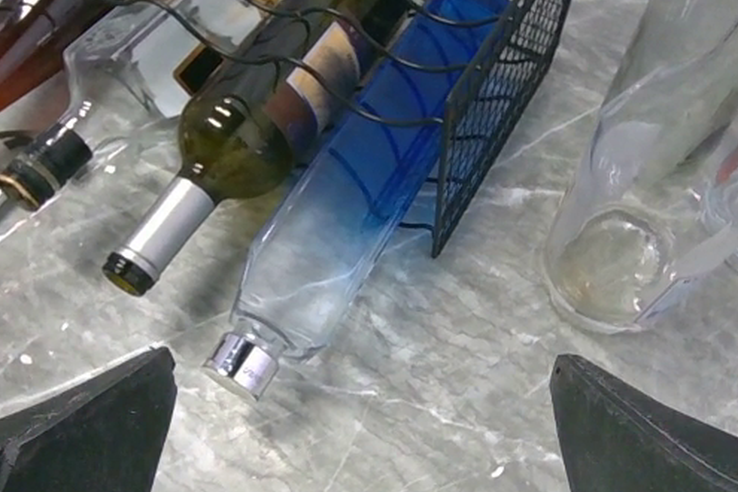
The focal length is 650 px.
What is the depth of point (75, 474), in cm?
10.3
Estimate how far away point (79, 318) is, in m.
0.41
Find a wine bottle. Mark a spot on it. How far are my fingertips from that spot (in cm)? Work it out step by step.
Where the fingertips would meet: at (359, 369), depth: about 14.9 cm
Wine bottle: at (260, 112), depth: about 38.0 cm
Ahead = object depth - fingertip depth = 38.0 - 14.9 = 23.1 cm
Right of the fingertips: about -6.7 cm
Down from the fingertips: about -12.1 cm
Total distance = sqrt(ahead^2 + right^2 + down^2) = sqrt(23.1^2 + (-6.7)^2 + (-12.1)^2) = 26.9 cm
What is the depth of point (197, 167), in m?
0.38
